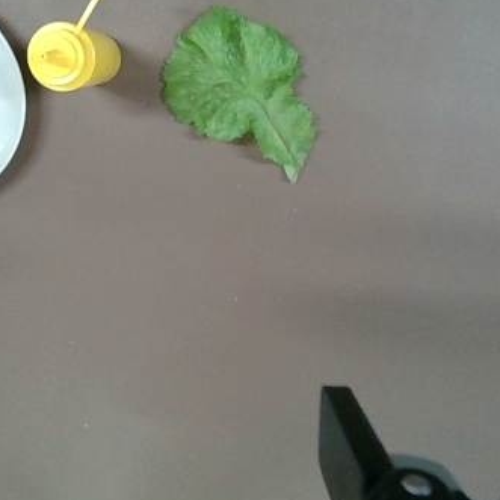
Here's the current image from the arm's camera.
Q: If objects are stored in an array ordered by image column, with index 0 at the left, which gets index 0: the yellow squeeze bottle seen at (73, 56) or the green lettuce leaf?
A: The yellow squeeze bottle
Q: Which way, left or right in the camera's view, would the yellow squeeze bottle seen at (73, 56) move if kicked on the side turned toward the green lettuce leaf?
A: Left
